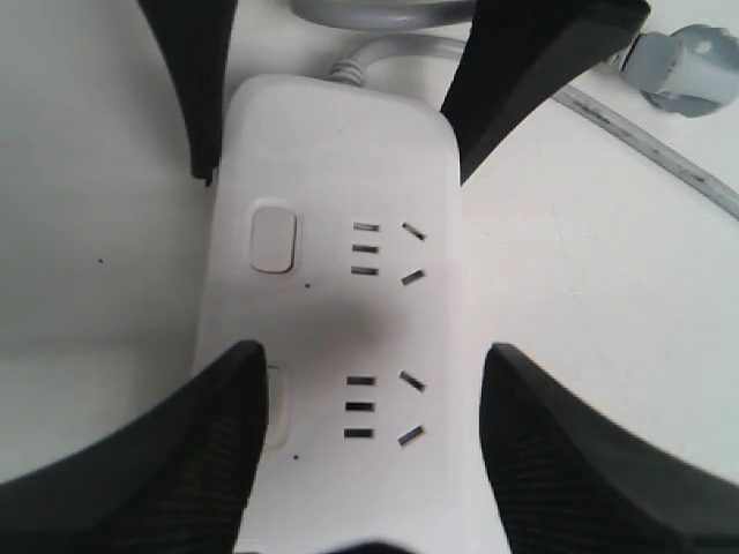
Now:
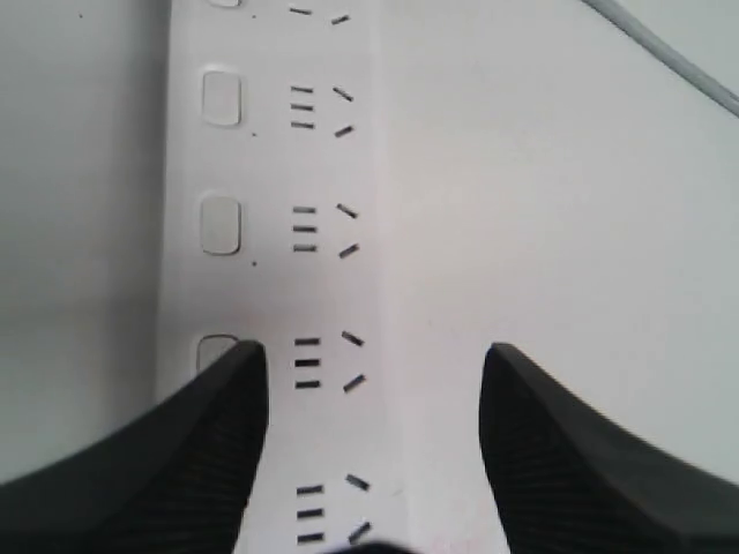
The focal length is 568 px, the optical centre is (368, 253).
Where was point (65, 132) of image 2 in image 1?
[72, 416]
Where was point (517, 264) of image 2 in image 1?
out of view
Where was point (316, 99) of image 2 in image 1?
[385, 390]
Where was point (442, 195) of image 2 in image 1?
hidden
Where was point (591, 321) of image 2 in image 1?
out of view
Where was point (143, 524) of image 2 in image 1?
on the gripper
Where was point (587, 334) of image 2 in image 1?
out of view
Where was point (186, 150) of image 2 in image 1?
hidden
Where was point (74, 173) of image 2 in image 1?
hidden
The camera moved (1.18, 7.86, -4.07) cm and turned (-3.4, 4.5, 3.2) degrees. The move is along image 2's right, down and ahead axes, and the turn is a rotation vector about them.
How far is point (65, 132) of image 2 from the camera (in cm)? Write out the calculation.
In image 1: (72, 416)
Lens distortion: small
Corrected for the turn = (72, 416) rotated by (3.4, -4.5, -3.2) degrees = (27, 404)
Parallax in y = 404 - 132 = 272 px
Pixels from centre = 404 - 253 = 151 px
Depth = (focal length · move down - pixels from centre · move ahead) / parallax = (568 · 7.86 - 151 · (-4.07)) / 272 = (4464.48 - (-614.57)) / 272 = 5079.05 / 272 = 18.7 cm
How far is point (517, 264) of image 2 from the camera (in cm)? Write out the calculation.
In image 1: out of view, so can't triangulate
Depth by eye ≈ 23.9 cm
